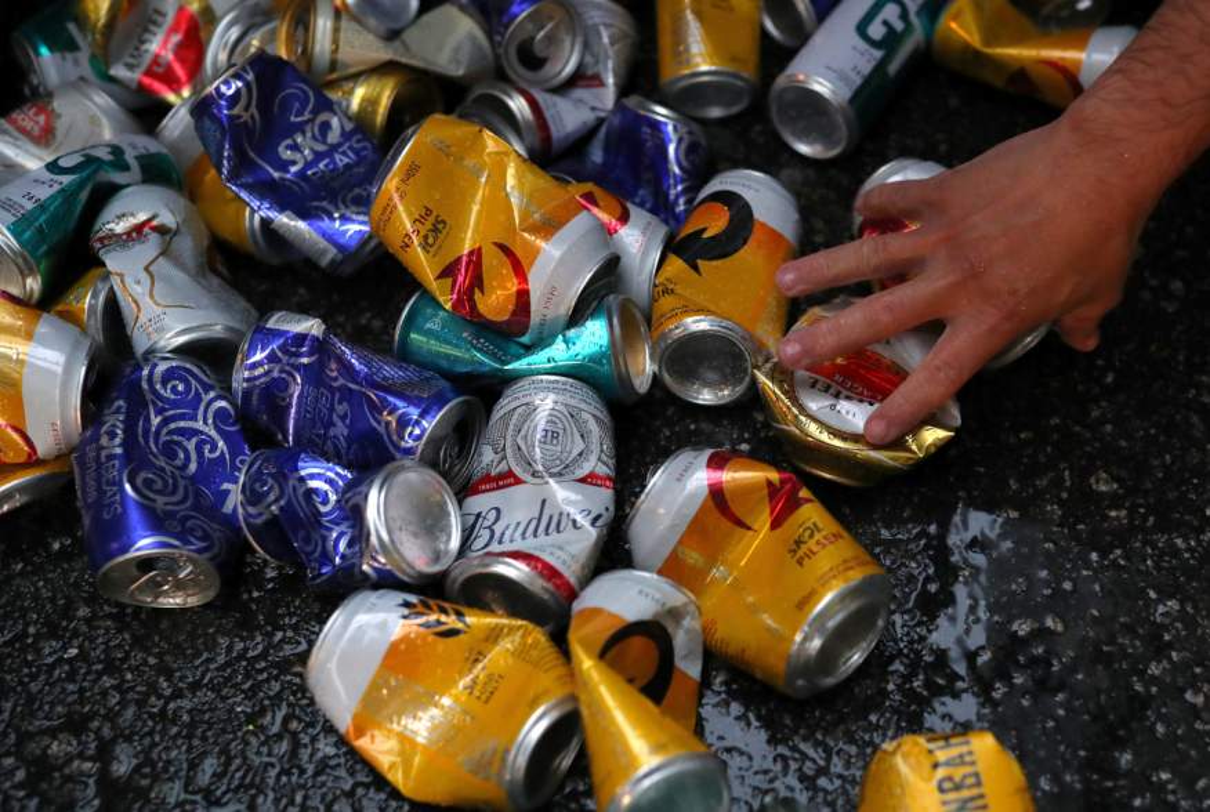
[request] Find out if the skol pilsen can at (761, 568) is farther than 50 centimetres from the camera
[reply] Yes.
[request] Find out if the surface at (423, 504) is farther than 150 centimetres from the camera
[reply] No.
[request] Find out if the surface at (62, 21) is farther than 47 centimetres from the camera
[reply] Yes.
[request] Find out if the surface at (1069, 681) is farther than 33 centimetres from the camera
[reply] Yes.
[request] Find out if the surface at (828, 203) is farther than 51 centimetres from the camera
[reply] Yes.
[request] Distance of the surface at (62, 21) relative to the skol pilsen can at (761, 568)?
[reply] 20.1 inches.
